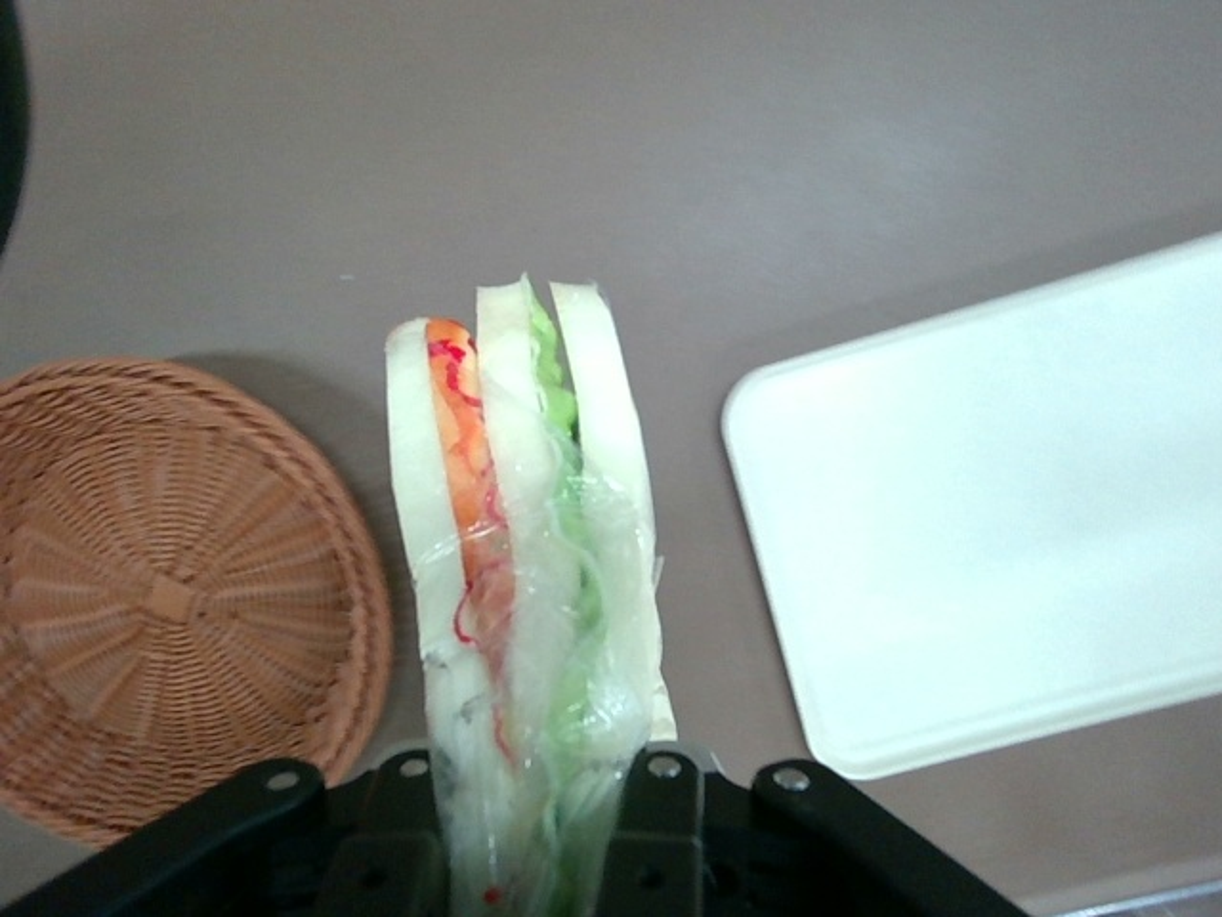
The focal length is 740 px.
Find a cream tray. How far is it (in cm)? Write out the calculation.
Pixel: (993, 516)
Edges: (964, 309), (1078, 726)
Apparent size = sqrt((1078 - 964)^2 + (726 - 309)^2) = 432 px
True size ≈ 27.1 cm
Depth = focal length * true size / apparent size = 740 * 27.1 / 432 = 46.4 cm
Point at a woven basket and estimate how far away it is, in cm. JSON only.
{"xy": [165, 595], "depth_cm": 44.9}
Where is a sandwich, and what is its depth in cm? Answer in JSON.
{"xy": [520, 574], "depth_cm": 12.5}
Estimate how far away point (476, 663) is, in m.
0.119
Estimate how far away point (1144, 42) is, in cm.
40.4
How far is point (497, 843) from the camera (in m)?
0.105
